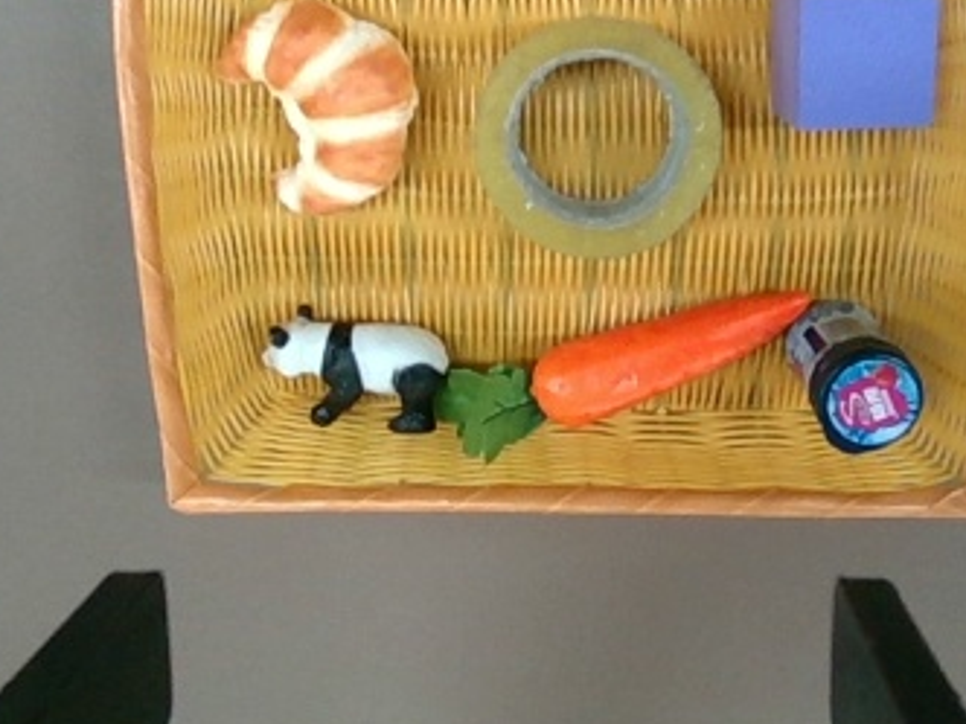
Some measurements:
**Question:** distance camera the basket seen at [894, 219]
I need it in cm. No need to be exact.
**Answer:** 56 cm or so.

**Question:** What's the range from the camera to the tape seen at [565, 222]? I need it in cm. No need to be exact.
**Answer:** It's 52 cm away.

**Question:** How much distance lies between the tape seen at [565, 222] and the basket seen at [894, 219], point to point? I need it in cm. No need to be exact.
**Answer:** Straight line: 17 cm.

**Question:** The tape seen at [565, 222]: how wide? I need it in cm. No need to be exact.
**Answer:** Something like 11 cm.

